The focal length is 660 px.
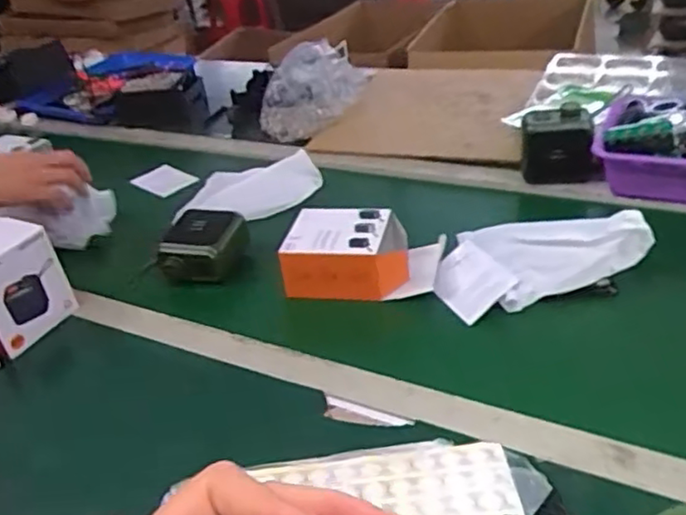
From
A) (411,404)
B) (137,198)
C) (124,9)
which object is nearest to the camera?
(411,404)

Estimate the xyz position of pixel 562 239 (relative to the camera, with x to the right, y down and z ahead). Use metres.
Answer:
(0.232, -0.019, 0.692)

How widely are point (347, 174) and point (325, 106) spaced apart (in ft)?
0.708

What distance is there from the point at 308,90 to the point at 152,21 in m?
1.117

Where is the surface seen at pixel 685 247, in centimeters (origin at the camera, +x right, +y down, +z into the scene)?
(41.0, -1.2, 78.5)

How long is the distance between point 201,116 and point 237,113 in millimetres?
93

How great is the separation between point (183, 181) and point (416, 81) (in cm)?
53.9

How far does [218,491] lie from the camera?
19.5 cm

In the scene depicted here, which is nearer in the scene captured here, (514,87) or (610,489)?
(610,489)

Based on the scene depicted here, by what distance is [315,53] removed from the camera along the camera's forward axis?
1.188 metres

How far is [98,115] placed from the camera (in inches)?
51.68

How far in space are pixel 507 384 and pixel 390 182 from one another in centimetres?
35.1

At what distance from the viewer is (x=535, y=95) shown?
44.31 inches

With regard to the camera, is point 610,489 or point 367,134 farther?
point 367,134

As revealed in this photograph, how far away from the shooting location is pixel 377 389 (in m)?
0.606

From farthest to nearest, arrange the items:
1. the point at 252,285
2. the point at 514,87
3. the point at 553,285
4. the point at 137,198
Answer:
the point at 514,87
the point at 137,198
the point at 252,285
the point at 553,285

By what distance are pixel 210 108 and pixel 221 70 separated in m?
0.284

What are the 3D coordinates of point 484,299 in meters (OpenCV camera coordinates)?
(0.147, 0.043, 0.678)

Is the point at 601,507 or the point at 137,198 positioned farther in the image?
the point at 137,198

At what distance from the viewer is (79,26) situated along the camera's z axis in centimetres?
203.7

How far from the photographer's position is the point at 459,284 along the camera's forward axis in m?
0.718

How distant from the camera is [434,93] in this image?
1.271 m

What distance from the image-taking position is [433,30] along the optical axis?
190.8 centimetres
